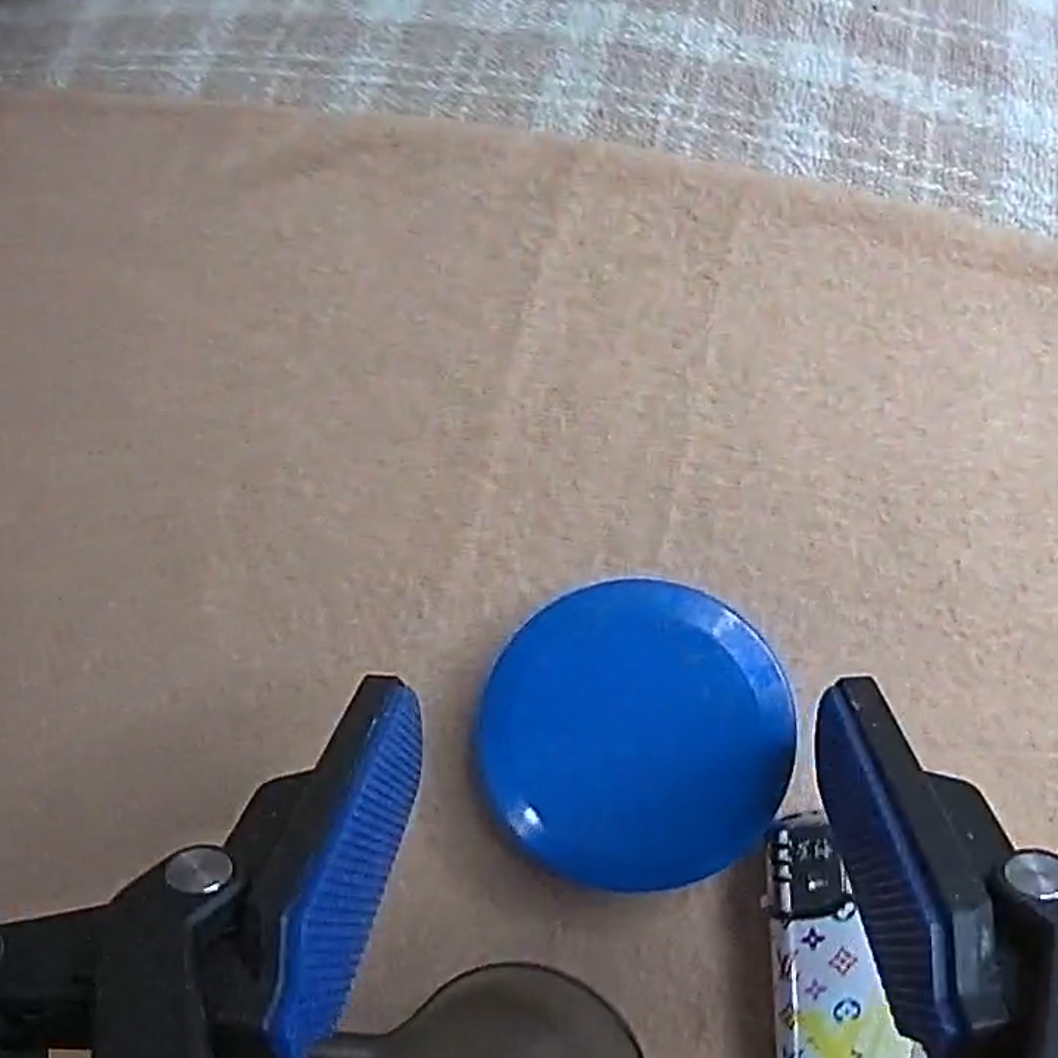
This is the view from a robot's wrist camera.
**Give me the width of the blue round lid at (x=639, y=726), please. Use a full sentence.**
A gripper closing on the blue round lid at (x=639, y=726) needs an opening of about 4.8 cm.

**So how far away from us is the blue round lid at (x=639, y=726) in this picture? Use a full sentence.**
The estimated depth of the blue round lid at (x=639, y=726) from the camera is 13.1 cm.

